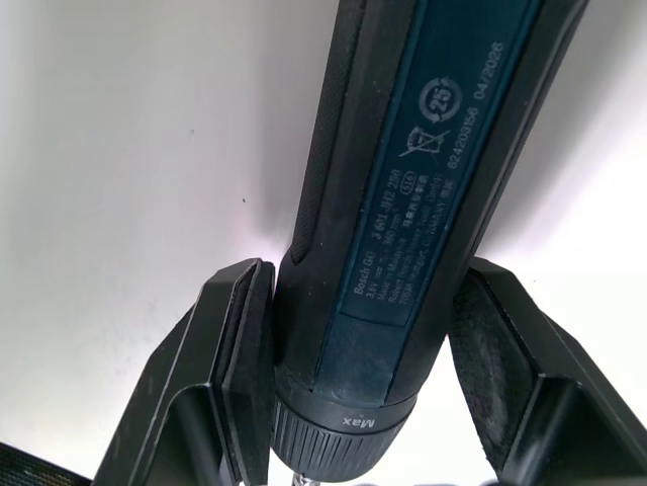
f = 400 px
What depth would a depth sensor at the camera report for the barrel at 404,203?
A: 0.5 inches B: 2.4 inches C: 0.9 inches D: 1.5 inches
B
Estimate the distance between the camera and the surface at 300,252.
A: 9.0 inches B: 2.9 inches C: 5.1 inches D: 1.7 inches
B
If I'm looking through this camera, how far away is the surface at 463,23?
A: 2.1 inches B: 1.0 inches
A
Which has the larger distance to the camera, the surface at 80,109 or the surface at 559,354?
A: the surface at 559,354 B: the surface at 80,109
B
Straight-line distance, the surface at 559,354 to the surface at 300,252?
A: 0.9 inches B: 0.4 inches C: 1.8 inches D: 0.2 inches
C
What is the distance between the camera and the surface at 131,32?
A: 3.2 inches B: 12.0 inches C: 6.2 inches
A
I want to know how far the surface at 163,292 is from the camera.
A: 9.3 inches B: 4.6 inches
B
the depth at the surface at 247,360?
A: 2.5 inches B: 4.1 inches
A
